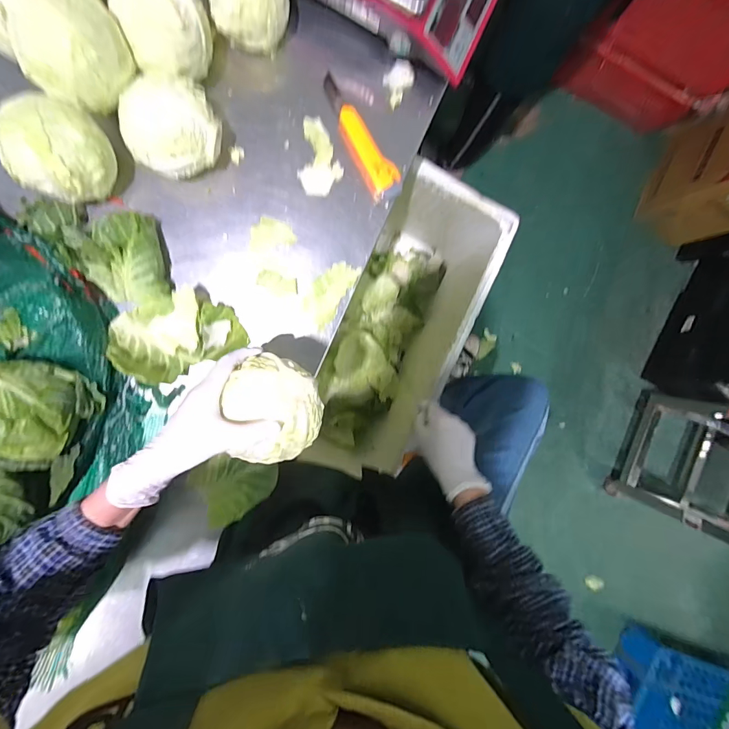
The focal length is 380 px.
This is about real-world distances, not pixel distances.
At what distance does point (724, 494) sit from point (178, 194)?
7.430 feet

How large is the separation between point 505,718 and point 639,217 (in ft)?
6.311

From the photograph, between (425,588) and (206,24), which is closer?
(425,588)

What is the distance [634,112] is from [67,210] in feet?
6.126

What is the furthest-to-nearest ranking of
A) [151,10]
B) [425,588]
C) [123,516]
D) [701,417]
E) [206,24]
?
[701,417] → [206,24] → [151,10] → [123,516] → [425,588]

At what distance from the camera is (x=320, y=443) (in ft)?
3.185

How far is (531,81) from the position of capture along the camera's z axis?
36.43 inches

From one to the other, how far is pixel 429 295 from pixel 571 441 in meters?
1.018

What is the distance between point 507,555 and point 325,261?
463mm

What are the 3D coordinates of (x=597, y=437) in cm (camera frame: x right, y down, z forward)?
(100.5, 31.6, 163.8)

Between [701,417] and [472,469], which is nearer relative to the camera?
[472,469]

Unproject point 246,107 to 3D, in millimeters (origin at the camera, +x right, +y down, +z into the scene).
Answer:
(-172, -374, 554)

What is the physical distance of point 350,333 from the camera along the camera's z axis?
0.910 m

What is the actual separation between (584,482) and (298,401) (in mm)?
1645

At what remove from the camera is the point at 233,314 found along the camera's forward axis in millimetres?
566

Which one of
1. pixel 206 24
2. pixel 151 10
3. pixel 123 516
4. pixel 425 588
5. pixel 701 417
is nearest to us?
pixel 425 588

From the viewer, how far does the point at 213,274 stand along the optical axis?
56.3 centimetres

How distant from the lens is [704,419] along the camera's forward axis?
63.01 inches

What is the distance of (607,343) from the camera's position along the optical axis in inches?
69.07

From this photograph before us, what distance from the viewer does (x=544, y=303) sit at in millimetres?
1549

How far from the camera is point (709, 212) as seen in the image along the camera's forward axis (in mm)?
1380

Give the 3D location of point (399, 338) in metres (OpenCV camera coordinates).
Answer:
(0.095, -0.072, 1.042)

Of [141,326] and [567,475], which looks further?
[567,475]
